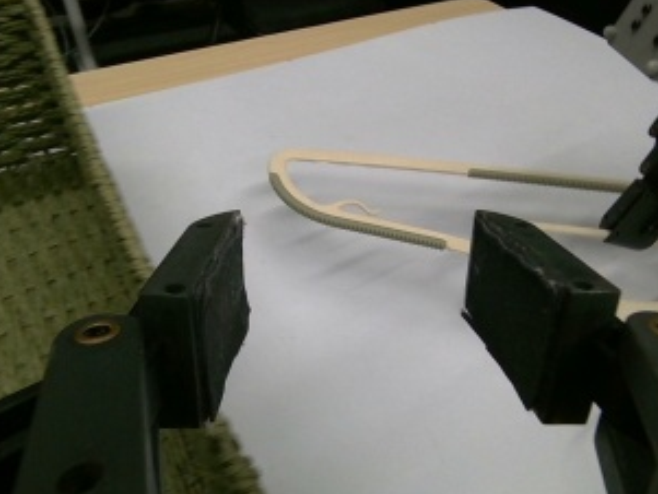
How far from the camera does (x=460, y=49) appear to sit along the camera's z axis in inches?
21.27

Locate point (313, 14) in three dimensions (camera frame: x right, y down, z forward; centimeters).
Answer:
(-3.5, -53.6, 109.1)

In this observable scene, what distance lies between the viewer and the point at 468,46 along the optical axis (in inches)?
21.45

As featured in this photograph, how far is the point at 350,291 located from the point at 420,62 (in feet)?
1.051

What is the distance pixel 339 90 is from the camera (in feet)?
1.496

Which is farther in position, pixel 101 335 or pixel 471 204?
pixel 471 204

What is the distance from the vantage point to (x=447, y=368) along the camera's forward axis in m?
0.267

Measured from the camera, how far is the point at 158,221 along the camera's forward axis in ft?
1.060

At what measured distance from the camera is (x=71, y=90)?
0.213m

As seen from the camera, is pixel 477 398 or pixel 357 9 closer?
pixel 477 398

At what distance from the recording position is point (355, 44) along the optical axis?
1.725ft

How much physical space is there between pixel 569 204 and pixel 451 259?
125 mm

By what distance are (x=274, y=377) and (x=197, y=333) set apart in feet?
0.615

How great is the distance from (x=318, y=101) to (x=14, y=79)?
23.9 cm

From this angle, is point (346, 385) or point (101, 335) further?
point (346, 385)

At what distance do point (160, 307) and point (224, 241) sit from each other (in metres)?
0.023

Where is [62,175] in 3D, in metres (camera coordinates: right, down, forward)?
(-0.193, -0.051, 0.341)

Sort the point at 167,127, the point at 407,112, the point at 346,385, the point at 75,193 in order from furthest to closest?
1. the point at 407,112
2. the point at 167,127
3. the point at 75,193
4. the point at 346,385

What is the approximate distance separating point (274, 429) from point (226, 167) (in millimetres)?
208

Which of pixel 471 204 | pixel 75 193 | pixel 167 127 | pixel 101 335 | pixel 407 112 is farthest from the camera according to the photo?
pixel 407 112

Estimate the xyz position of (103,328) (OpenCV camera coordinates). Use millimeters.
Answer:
(-35, 13, 74)

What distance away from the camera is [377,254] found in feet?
1.050

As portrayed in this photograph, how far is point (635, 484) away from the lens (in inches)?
2.66
